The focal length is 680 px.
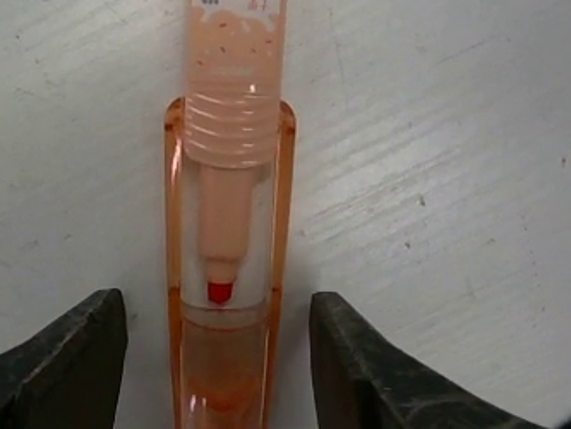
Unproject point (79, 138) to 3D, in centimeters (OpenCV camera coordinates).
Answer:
(-4.3, -1.6, 13.9)

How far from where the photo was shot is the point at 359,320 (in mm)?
124

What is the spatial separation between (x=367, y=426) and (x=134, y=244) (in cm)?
8.0

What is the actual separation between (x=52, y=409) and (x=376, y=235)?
85 millimetres

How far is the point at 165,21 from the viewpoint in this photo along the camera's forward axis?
0.14 m

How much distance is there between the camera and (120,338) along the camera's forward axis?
14.4 centimetres

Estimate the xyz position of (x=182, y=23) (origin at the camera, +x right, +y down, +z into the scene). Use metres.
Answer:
(-0.021, -0.039, 0.138)

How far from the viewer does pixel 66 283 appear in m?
0.14

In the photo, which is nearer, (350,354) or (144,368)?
(350,354)

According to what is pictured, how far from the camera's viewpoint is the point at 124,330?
14.8 cm

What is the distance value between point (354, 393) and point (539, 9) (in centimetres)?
10.2

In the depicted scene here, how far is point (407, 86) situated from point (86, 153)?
0.07 m

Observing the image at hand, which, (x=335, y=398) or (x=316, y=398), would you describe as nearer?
(x=335, y=398)

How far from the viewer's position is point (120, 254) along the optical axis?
0.15 meters

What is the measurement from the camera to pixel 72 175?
14.0cm

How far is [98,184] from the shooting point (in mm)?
142

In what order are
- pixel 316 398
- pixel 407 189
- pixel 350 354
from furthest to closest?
pixel 407 189 > pixel 316 398 > pixel 350 354

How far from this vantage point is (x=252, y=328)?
0.477 feet

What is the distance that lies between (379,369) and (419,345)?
2.74 inches

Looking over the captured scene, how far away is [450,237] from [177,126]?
6.8 cm

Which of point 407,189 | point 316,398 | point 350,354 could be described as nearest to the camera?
point 350,354

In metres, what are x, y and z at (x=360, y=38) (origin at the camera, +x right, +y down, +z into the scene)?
(0.016, -0.037, 0.145)

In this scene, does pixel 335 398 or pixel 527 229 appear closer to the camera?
pixel 335 398
